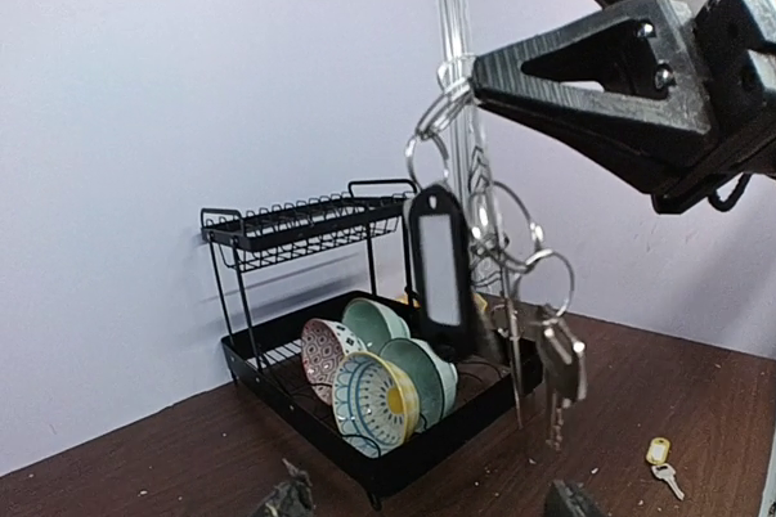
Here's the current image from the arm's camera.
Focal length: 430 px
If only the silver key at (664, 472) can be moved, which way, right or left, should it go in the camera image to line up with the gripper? left
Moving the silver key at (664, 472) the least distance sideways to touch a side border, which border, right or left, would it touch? right
